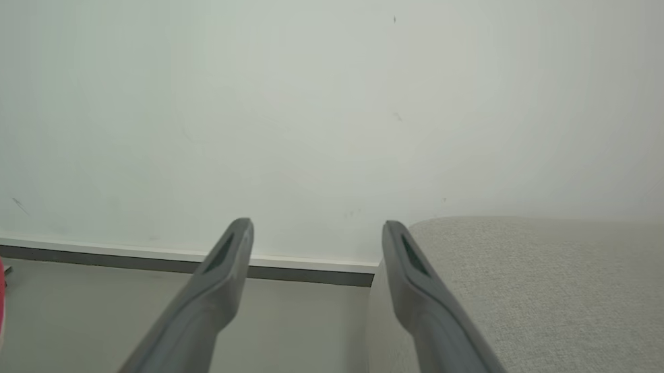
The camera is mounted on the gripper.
the surface at 340,15 to the surface at 57,341 dist: 841mm
dist the surface at 627,40 to the surface at 491,135: 270mm
the surface at 416,280 observed depth: 81mm
3D distance between the surface at 25,40 and the surface at 416,280: 886mm
the surface at 486,3 depth: 570mm
estimated depth of the surface at 491,135: 658mm
the surface at 627,40 camera distance: 577mm
